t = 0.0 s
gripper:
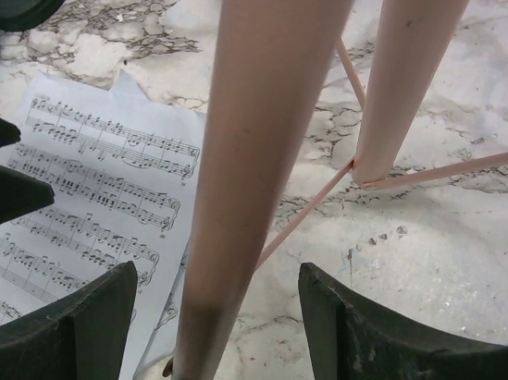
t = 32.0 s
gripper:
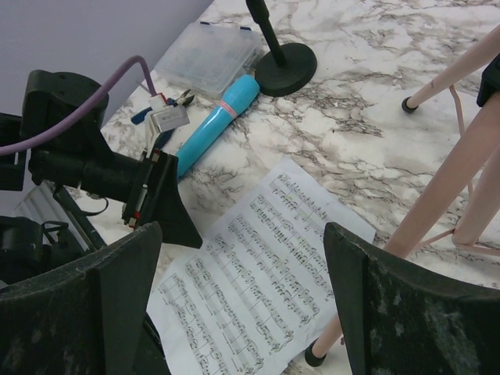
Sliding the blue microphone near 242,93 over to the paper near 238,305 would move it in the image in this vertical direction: down.
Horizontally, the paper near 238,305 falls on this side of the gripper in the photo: left
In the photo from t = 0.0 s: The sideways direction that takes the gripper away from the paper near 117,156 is right.
